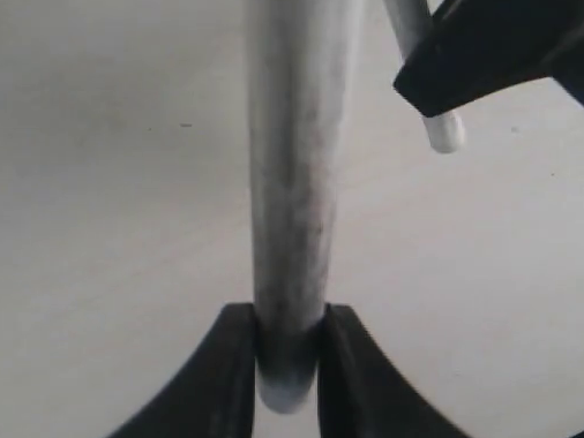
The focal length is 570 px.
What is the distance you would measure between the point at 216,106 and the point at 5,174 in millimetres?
101

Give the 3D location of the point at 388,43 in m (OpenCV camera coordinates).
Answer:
(0.047, -0.087, 0.277)

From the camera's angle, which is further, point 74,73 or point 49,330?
point 49,330

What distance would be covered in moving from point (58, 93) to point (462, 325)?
0.238 m

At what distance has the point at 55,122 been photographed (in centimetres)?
26.0

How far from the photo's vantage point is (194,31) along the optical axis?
261mm

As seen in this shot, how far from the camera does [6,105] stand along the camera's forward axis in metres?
0.255

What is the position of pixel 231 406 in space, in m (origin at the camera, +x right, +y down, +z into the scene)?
(-0.008, 0.026, 0.080)

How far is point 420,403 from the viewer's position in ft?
0.268

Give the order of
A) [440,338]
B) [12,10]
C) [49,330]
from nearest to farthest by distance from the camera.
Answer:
[12,10] → [49,330] → [440,338]

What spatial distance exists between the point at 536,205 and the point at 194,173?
7.20 inches

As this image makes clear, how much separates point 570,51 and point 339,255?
0.620 ft

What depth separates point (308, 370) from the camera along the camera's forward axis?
0.119 meters

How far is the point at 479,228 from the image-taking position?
30.6 centimetres

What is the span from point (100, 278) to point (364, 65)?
0.166m

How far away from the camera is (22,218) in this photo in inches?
10.49

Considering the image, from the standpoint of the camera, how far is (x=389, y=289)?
305 millimetres

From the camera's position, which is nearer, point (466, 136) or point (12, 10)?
point (12, 10)

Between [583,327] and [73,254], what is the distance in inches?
10.99

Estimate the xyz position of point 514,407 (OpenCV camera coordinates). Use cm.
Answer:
(12.6, 10.7, 33.2)

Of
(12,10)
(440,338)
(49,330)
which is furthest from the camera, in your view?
(440,338)

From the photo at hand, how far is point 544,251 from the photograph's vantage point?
0.316 meters

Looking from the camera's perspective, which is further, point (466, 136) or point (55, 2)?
point (466, 136)
